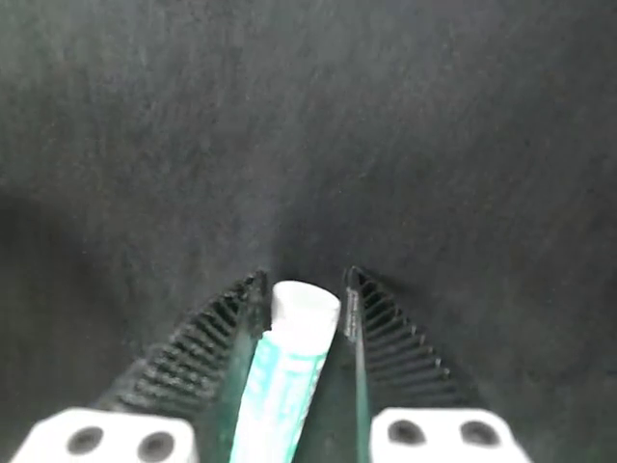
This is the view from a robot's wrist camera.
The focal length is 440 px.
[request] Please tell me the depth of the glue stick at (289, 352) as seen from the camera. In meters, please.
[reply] 0.123 m.
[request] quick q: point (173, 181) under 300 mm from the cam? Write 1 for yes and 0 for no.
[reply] 1
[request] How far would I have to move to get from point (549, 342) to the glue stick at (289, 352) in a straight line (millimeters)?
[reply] 76 mm.
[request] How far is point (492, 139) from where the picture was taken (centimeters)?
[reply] 11.3 cm.
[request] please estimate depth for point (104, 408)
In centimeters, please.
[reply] 8.6 cm.
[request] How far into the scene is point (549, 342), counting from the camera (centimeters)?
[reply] 12.8 cm.
